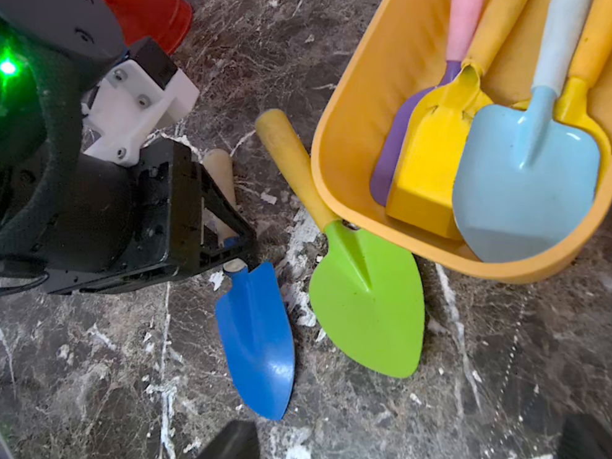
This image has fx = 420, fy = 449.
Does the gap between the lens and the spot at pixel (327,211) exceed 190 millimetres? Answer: yes
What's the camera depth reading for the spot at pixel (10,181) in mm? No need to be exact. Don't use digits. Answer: one hundred eighty millimetres
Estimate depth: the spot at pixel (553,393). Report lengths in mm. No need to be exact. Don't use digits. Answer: one hundred ninety-one millimetres
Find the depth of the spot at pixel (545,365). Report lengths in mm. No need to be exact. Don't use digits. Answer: one hundred ninety-seven millimetres
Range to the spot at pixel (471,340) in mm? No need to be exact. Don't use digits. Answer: two hundred twenty-three millimetres
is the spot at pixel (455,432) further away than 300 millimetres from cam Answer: no
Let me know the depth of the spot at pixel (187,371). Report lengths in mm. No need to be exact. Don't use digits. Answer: three hundred forty-one millimetres
